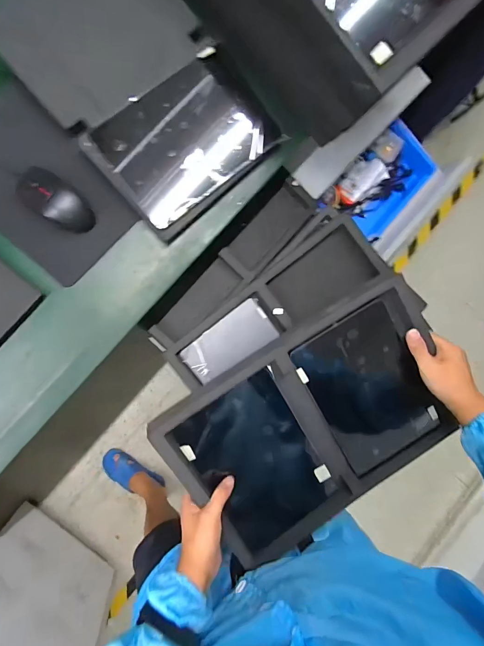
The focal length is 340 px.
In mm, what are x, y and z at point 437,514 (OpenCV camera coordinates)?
(783, 767, 1384)

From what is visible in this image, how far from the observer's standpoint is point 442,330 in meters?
1.70

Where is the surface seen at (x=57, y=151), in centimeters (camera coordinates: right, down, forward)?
(-27.7, -25.7, 50.8)

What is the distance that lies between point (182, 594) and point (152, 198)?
529mm

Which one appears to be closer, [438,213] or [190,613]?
[190,613]

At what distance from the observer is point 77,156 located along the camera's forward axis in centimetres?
51.1

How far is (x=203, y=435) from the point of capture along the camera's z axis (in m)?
0.71

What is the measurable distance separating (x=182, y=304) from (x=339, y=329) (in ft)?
1.12

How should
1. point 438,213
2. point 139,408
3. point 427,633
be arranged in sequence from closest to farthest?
point 427,633 → point 139,408 → point 438,213

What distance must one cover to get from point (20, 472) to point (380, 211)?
1.34 meters

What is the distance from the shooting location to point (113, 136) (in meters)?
0.49

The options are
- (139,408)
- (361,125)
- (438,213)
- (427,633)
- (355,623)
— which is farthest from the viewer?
(438,213)

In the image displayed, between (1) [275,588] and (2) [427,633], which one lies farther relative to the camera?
(1) [275,588]

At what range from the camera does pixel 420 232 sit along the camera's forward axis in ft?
4.61

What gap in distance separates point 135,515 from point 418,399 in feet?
3.53

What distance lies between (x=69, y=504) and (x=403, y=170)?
1.47 meters

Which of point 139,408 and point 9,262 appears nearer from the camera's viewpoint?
point 9,262

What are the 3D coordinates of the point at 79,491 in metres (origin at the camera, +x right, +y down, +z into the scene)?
(-0.569, 0.590, 1.176)

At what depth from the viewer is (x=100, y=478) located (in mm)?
1170

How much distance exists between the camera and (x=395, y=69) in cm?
43.3

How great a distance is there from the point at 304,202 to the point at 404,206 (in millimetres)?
330

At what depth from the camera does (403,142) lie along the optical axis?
2.873 ft

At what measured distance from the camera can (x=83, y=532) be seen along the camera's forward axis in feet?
3.84
